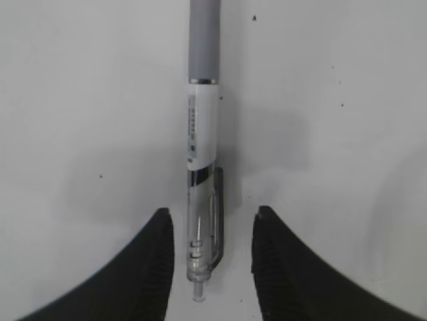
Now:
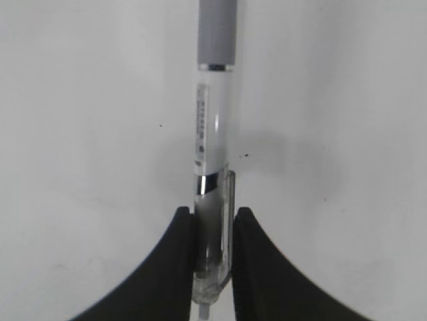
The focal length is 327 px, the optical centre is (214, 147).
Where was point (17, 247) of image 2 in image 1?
out of view
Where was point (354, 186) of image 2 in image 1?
hidden
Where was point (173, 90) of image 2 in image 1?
[126, 138]
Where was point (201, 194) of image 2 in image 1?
moved
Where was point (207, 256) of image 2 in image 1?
moved
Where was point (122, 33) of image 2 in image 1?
[91, 65]
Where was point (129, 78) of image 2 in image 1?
[82, 110]
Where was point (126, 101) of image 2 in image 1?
[71, 132]
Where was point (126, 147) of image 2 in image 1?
[55, 177]
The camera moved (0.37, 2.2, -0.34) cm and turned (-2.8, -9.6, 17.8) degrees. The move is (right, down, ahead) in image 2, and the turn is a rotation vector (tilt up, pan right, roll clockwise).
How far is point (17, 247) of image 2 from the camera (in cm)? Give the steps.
Match in image 1: out of view, so can't triangulate
Depth ≈ 17.2 cm
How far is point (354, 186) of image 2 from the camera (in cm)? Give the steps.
Match in image 1: hidden, so can't triangulate
Depth ≈ 15.0 cm
